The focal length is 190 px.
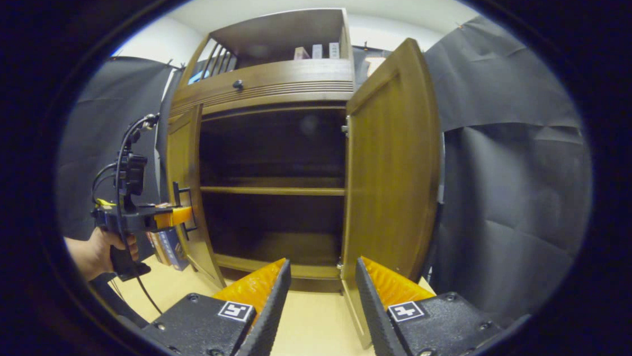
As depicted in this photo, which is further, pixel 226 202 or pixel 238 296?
pixel 226 202

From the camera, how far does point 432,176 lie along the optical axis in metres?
0.11

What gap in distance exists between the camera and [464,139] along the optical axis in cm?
54.3

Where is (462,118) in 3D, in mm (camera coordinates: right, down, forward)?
(607, -300, 529)

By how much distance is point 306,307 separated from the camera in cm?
38.1

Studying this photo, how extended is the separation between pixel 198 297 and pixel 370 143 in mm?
260

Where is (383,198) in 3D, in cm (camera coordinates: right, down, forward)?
(7.8, 2.7, 19.7)

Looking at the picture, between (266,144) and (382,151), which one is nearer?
(382,151)

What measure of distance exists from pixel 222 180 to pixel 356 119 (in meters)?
0.58

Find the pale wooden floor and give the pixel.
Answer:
(311, 338)

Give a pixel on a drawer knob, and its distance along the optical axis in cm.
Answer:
[237, 85], 34.6 cm

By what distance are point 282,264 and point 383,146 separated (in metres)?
0.17

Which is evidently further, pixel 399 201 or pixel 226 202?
pixel 226 202

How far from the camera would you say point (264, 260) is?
0.49 metres

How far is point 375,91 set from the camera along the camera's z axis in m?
0.20

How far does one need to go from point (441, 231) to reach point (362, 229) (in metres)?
0.84

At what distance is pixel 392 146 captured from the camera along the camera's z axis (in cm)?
17.2

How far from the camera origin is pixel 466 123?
1.662 feet

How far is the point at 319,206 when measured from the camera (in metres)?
0.70
